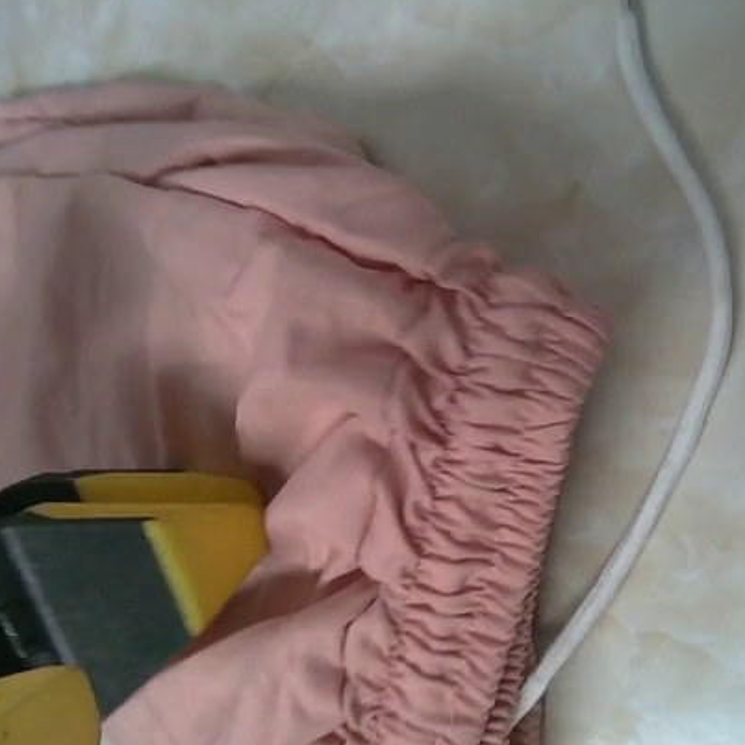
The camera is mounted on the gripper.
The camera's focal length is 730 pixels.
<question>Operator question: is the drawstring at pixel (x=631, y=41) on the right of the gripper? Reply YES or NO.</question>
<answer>YES</answer>
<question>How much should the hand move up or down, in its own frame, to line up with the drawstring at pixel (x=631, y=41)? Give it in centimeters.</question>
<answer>8.1 centimeters up.</answer>
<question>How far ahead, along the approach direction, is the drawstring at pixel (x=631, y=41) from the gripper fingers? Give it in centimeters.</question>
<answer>13.6 centimeters.</answer>
